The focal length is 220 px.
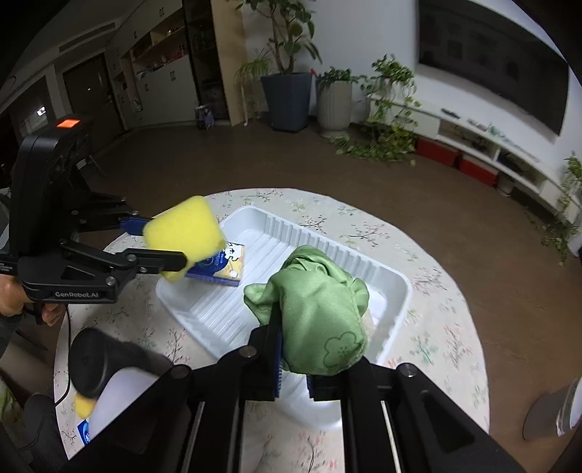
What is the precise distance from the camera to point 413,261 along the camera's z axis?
0.288 meters

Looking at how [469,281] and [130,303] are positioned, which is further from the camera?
[469,281]

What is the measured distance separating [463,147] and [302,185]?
123.1 cm

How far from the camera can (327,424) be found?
0.151m

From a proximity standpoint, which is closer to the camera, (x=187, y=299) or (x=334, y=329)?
(x=334, y=329)

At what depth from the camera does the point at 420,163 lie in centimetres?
133.8

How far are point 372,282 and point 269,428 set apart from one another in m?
0.208

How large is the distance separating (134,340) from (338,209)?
0.377 meters

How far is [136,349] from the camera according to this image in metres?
0.177

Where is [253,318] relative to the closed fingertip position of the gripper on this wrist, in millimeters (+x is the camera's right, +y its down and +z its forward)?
(-46, 41, 124)

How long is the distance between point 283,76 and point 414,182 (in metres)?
1.223

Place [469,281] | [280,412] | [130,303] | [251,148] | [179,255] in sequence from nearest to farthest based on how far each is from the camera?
[179,255] → [280,412] → [130,303] → [469,281] → [251,148]

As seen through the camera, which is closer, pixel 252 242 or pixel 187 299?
pixel 187 299

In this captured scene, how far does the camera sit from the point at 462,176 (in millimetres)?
1247

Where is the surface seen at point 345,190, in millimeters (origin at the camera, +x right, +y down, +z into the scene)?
(297, -346, 1177)

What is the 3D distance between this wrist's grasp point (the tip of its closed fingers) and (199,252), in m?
0.096

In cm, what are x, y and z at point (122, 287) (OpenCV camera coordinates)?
(-11.4, 2.4, 11.7)

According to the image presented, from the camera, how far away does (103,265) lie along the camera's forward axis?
11.2cm

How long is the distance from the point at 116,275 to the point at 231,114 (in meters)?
2.412

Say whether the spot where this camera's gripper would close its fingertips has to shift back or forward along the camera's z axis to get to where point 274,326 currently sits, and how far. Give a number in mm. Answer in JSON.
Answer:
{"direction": "back", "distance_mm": 38}

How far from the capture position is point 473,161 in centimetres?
115.7

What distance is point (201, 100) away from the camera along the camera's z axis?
200.6 centimetres

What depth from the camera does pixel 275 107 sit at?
1.587 meters

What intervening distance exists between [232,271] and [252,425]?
7.15 inches

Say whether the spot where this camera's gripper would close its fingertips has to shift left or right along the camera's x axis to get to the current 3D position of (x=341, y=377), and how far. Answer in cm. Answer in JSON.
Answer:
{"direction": "right", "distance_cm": 1.7}

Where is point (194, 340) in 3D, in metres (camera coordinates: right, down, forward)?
(-0.117, 0.106, 0.237)

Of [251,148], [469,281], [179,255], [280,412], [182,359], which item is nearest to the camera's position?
[179,255]
